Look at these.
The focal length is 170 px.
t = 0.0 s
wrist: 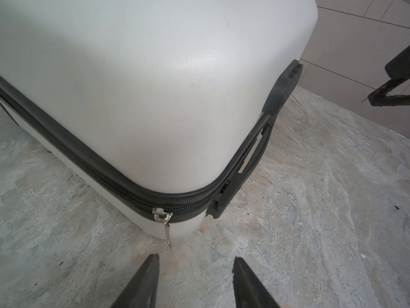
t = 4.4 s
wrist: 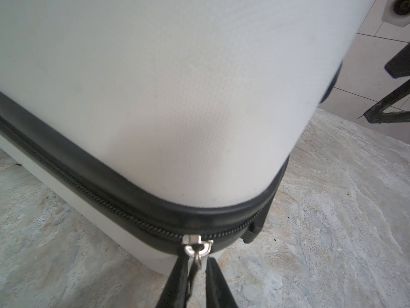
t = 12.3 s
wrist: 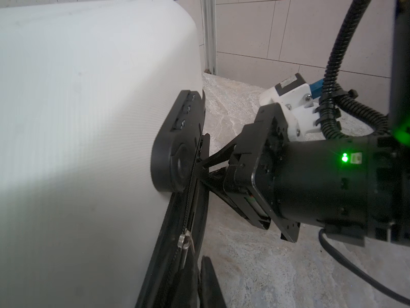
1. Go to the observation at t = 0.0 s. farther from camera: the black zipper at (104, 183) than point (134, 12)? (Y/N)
Y
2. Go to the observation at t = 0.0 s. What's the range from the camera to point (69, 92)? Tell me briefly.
The image puts point (69, 92) at a depth of 84 millimetres.
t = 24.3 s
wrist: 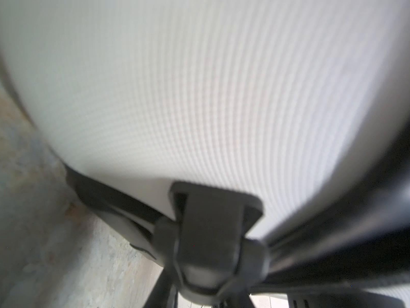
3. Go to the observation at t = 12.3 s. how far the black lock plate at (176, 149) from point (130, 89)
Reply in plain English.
Straight-line distance, the black lock plate at (176, 149) to point (130, 89): 30 millimetres.
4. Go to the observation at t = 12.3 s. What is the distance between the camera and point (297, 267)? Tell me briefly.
Measured from the camera, point (297, 267) is 186 millimetres away.
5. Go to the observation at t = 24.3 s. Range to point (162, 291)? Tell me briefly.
Looking through the camera, point (162, 291) is about 63 millimetres away.
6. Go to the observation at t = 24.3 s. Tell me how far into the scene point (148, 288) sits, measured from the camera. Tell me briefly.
The distance from the camera to point (148, 288) is 197 millimetres.
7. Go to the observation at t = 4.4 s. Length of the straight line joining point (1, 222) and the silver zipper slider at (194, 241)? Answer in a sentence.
The direct distance between point (1, 222) and the silver zipper slider at (194, 241) works out to 223 millimetres.
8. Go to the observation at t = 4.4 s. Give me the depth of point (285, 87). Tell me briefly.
The range from the camera to point (285, 87) is 52 millimetres.
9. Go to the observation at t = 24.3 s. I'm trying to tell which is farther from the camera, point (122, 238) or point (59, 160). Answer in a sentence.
Seen from the camera, of point (122, 238) and point (59, 160) the further one is point (122, 238).
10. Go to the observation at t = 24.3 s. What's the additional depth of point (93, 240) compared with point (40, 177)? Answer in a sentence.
Measured from the camera, point (93, 240) sits behind point (40, 177) by 32 millimetres.
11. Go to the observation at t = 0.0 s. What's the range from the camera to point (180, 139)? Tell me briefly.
Point (180, 139) is at a depth of 79 millimetres.
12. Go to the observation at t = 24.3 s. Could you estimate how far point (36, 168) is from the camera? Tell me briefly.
Looking through the camera, point (36, 168) is about 59 millimetres away.
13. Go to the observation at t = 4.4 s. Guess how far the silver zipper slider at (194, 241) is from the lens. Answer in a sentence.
As far as I can tell, the silver zipper slider at (194, 241) is 84 millimetres from the camera.
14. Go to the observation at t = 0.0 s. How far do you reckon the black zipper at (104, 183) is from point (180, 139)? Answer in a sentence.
The direct distance between the black zipper at (104, 183) and point (180, 139) works out to 82 millimetres.
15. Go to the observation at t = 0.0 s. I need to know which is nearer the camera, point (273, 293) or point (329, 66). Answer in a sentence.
Out of point (273, 293) and point (329, 66), closest to the camera is point (273, 293).
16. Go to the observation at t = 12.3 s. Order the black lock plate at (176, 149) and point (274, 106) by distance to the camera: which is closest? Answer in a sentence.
Between the black lock plate at (176, 149) and point (274, 106), the one closer to the camera is the black lock plate at (176, 149).
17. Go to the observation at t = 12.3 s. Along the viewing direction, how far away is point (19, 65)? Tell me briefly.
The scene depth at point (19, 65) is 49 millimetres.
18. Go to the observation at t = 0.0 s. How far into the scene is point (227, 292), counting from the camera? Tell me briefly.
The distance between the lens and point (227, 292) is 180 millimetres.
